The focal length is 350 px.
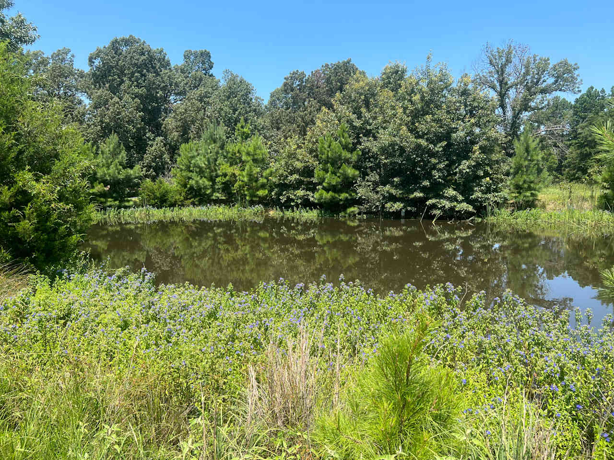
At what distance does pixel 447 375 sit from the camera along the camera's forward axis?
1768mm

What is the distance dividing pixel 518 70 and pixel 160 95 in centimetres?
2917

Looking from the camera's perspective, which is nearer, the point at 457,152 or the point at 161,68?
the point at 457,152

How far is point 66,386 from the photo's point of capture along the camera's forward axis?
94.2 inches

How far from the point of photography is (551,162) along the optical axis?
23781 mm

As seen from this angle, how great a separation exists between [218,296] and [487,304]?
4734 mm

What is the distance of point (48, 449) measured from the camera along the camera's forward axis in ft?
5.86

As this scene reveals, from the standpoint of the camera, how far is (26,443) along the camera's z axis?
1.81 metres

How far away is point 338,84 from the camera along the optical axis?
103ft

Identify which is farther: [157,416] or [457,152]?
[457,152]

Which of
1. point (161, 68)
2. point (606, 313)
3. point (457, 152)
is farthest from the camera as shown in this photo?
point (161, 68)

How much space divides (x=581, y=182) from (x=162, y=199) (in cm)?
2747

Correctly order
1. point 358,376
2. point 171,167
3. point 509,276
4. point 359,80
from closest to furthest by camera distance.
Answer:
point 358,376, point 509,276, point 359,80, point 171,167

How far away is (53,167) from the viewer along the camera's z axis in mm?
7055

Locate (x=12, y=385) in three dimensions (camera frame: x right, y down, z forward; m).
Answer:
(-2.08, 1.10, 2.49)

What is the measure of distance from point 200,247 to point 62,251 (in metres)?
5.63

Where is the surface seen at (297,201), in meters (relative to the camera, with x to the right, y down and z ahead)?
(-0.58, -1.74, 21.84)

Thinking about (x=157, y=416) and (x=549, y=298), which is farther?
(x=549, y=298)

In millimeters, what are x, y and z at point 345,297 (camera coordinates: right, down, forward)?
(571, 1009, 5262)

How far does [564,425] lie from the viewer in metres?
2.46

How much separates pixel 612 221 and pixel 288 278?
14.1 meters

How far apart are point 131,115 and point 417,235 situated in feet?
79.3

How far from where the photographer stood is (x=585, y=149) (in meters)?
22.2
